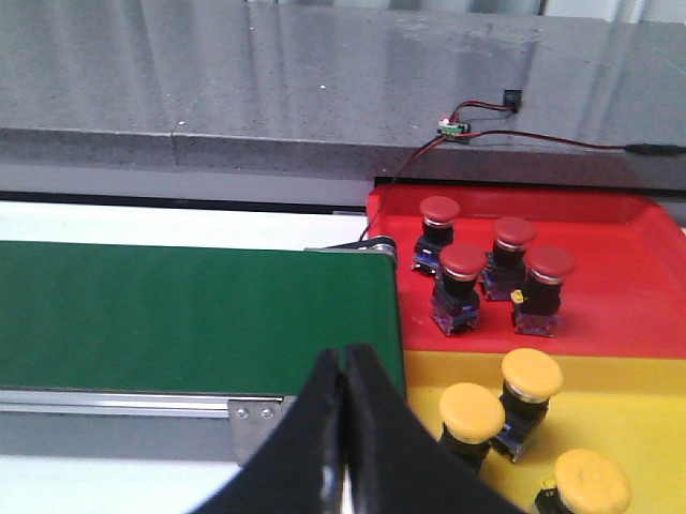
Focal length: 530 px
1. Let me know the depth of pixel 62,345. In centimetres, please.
It's 35.5 cm away.
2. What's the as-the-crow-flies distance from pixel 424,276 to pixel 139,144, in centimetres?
Best guess: 33.1 cm.
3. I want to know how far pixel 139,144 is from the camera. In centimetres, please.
Maybe 56.5 cm.
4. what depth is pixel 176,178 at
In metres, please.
The camera is 0.605 m from pixel 176,178.
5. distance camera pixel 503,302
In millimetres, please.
Close to 496 mm.
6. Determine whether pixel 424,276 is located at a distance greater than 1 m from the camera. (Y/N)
N
